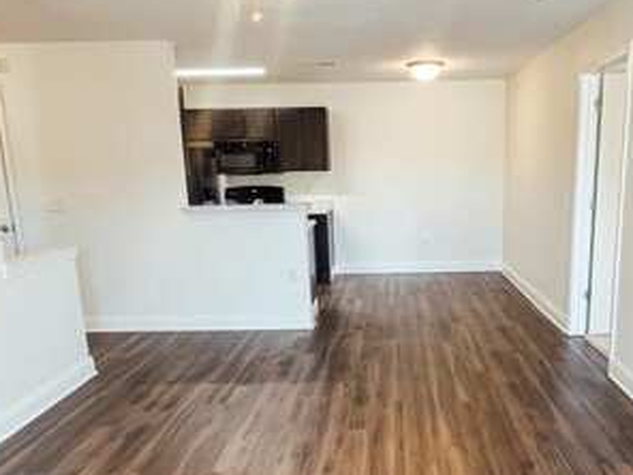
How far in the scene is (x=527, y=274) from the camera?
19.5 ft

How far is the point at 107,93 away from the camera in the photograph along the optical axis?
5.08 metres

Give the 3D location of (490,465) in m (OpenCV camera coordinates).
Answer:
(0.83, 1.09, 2.54)

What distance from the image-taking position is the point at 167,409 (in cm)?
351

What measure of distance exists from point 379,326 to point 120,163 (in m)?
2.58

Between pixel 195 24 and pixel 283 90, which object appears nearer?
pixel 195 24

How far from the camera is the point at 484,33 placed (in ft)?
15.0

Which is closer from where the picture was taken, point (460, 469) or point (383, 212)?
point (460, 469)

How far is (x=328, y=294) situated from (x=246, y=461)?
376cm

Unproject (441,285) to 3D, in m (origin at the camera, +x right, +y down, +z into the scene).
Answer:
(1.51, 0.58, 6.62)

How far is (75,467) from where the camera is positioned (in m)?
2.87

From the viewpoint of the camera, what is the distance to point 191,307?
5.28m

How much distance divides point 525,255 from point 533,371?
2573mm

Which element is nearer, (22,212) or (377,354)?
(377,354)

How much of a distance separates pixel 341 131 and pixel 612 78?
382 centimetres

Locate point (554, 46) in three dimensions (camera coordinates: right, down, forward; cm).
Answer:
(210, -165, 493)

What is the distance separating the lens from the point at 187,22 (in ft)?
14.4

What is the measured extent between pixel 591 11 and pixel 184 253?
3.72m

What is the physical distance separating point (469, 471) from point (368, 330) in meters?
2.49

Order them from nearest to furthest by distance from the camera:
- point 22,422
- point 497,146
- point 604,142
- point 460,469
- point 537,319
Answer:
point 460,469 → point 22,422 → point 604,142 → point 537,319 → point 497,146

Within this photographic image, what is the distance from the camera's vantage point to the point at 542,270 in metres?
5.34

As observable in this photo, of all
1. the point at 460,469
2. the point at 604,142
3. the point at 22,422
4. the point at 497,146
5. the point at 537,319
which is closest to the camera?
the point at 460,469

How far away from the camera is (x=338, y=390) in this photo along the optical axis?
362cm
